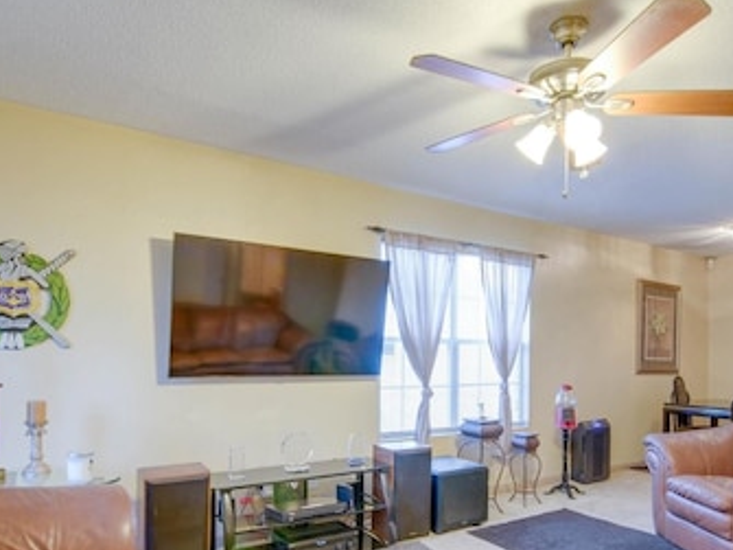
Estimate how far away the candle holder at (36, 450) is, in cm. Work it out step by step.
Edge pixels: (35, 425), (35, 484)
Physical size ≈ 29.6 cm
Size in the image = 484 - 425 = 59 px
Focal length ≈ 570 px
Distance = focal length × physical size / size in the image = 570 × 29.6 / 59 = 286.0 cm
